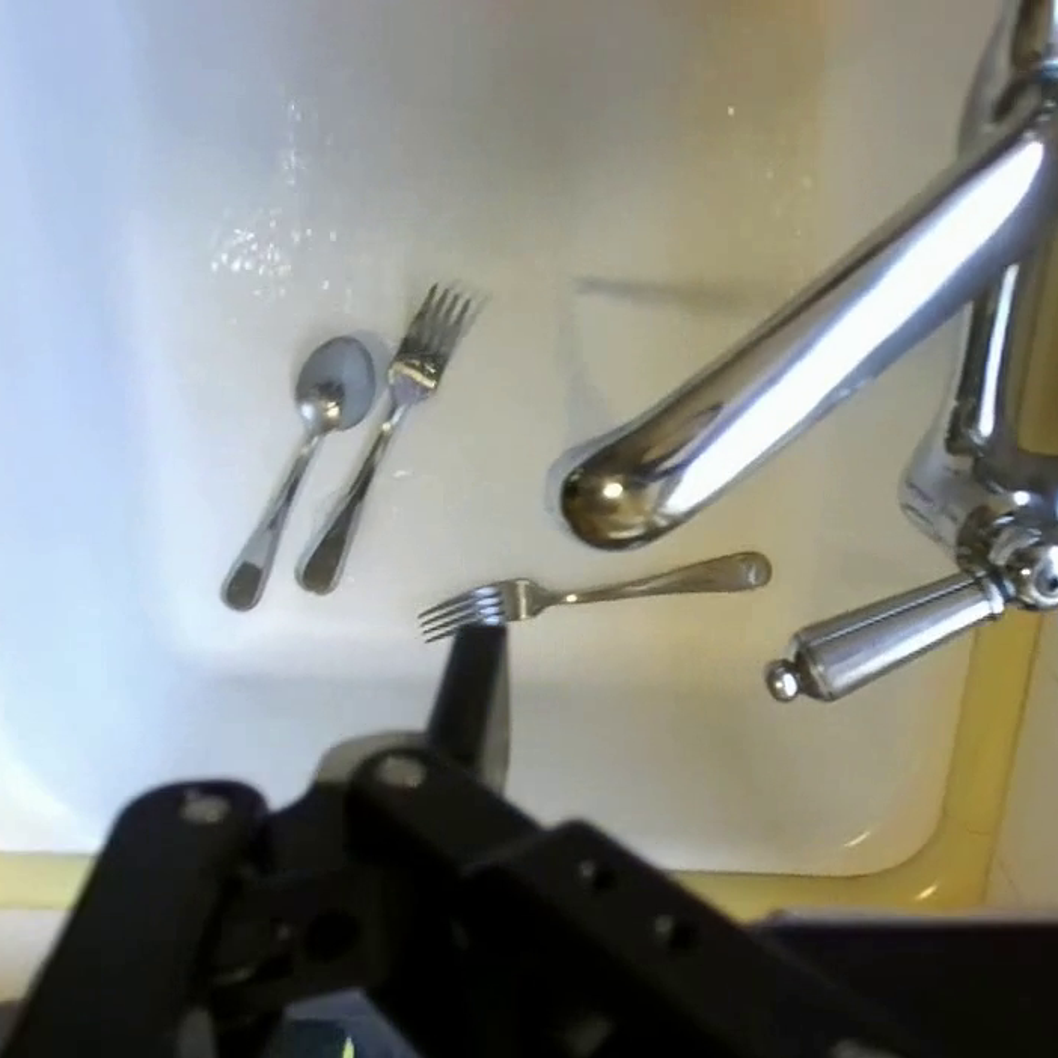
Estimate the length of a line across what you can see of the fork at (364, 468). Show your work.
True size ≈ 20.2 cm
Opposite edges: (304, 586), (456, 291)
Apparent size = √((456 − 304)² + (586 − 291)²) = 332 px
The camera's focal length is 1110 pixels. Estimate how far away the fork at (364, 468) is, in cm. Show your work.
Depth = focal length × true size / apparent size = 1110 × 20.2 / 332 = 67.5 cm
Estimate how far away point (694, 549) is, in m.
0.669
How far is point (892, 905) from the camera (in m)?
0.552
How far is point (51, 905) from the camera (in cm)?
54.6
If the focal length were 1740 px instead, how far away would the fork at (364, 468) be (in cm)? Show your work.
Depth = focal length × true size / apparent size = 1740 × 20.2 / 332 = 105.9 cm
